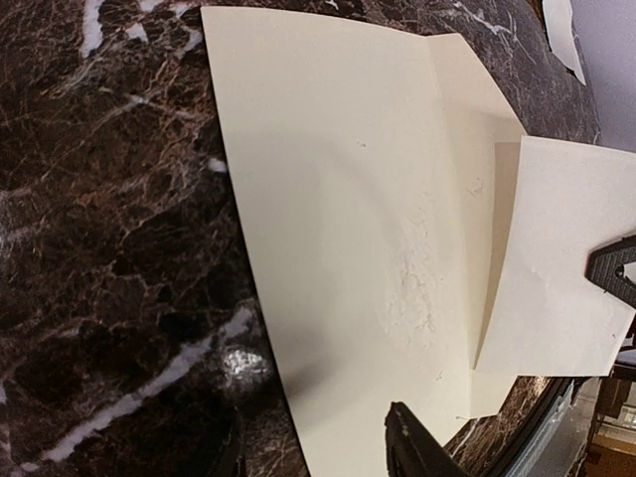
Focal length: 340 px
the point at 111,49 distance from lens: 7.3 cm.
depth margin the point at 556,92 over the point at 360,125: 14.3 cm.
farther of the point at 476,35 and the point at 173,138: The point at 476,35.
